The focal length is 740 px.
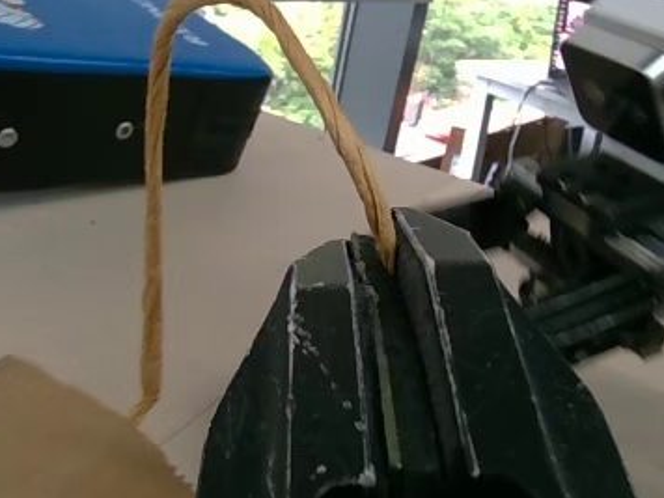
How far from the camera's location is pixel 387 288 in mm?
81

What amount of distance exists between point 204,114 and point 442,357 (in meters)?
0.515

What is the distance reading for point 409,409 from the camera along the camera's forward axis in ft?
0.210

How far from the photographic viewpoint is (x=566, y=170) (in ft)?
0.831

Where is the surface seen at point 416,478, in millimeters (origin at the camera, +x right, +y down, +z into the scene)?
(7, 18, 59)

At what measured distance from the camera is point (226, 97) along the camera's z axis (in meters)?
0.565

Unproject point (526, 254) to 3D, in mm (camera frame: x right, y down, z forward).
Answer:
(70, 2, 269)

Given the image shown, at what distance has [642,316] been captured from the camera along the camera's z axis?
229 millimetres

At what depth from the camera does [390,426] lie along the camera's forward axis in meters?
0.062

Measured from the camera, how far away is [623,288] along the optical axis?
227 millimetres

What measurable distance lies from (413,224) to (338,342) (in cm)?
2.5

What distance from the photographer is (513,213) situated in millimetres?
267

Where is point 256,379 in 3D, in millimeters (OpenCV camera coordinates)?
(-7, 12, 66)

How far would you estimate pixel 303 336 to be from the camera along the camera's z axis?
0.068 m

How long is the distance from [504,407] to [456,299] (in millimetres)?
13
